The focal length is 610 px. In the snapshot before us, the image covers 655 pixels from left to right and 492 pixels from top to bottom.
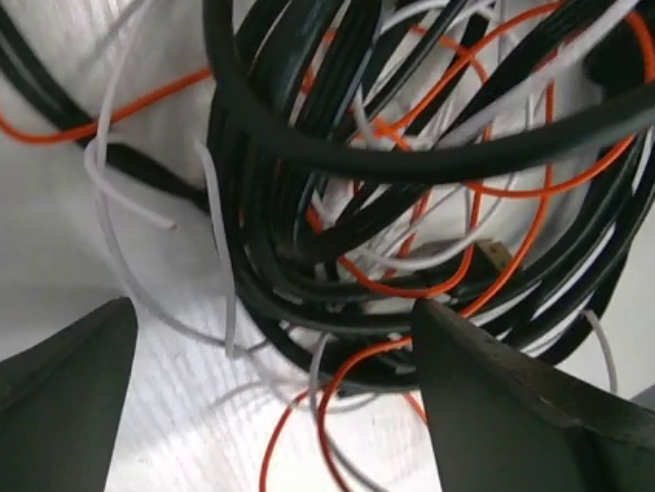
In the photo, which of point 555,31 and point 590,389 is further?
point 555,31

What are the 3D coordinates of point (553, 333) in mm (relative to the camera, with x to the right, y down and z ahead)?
(79, 32, 225)

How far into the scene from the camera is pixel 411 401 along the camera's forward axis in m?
0.211

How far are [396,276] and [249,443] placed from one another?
68mm

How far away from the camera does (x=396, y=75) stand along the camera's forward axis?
14.5cm

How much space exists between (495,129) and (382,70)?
44 mm

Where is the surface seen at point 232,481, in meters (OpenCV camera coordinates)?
(-0.031, 0.074, 0.186)

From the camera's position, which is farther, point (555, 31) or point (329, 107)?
point (555, 31)

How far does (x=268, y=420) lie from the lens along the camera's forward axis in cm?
18.3

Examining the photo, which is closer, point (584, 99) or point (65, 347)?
point (65, 347)

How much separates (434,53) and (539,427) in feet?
0.340

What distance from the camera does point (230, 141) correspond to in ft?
0.410

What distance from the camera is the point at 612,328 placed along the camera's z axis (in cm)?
24.4

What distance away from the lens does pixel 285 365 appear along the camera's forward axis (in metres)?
0.178

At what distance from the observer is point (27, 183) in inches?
4.81

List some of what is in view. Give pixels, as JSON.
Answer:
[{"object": "cables", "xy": [396, 158]}]

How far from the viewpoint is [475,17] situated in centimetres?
15.3
